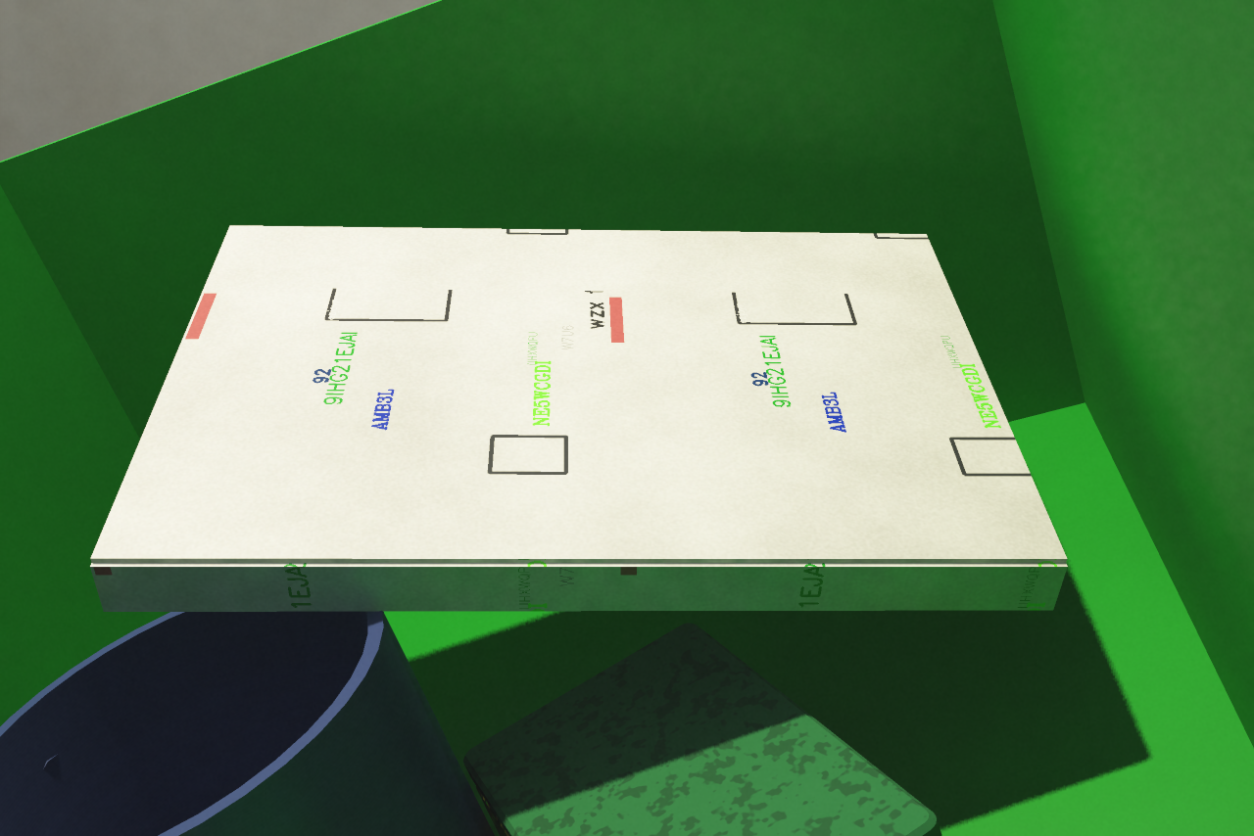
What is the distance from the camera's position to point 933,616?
31.6cm

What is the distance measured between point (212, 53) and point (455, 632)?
8.629 ft

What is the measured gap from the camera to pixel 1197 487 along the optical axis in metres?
0.23

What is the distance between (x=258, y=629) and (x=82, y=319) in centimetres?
18.1

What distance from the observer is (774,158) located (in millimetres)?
363

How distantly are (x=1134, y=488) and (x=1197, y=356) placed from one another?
132mm

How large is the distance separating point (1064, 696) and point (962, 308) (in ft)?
0.44

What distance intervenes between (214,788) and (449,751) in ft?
0.22

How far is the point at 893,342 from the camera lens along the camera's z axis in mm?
295

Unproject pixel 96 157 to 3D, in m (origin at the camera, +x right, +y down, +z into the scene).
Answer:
(-0.157, -0.077, 0.385)

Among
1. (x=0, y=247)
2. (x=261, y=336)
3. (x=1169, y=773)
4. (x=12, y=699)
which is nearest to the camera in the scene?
(x=1169, y=773)

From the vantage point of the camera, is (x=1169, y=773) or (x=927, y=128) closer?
(x=1169, y=773)

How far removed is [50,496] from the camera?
0.38 m

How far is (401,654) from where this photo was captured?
0.24 metres

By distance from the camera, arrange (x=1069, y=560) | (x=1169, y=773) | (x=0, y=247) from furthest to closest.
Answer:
(x=0, y=247) → (x=1069, y=560) → (x=1169, y=773)

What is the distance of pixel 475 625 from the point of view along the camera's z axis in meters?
0.39

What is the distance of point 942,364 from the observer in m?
0.29

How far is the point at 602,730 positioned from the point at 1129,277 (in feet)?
0.44

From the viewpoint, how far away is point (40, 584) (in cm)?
36.4

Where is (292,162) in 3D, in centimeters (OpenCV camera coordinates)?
(-9.7, -7.4, 37.9)

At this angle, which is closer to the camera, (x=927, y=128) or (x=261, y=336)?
(x=261, y=336)

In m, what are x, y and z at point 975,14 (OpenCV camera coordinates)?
(0.091, -0.106, 0.341)

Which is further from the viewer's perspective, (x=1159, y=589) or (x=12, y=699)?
(x=12, y=699)
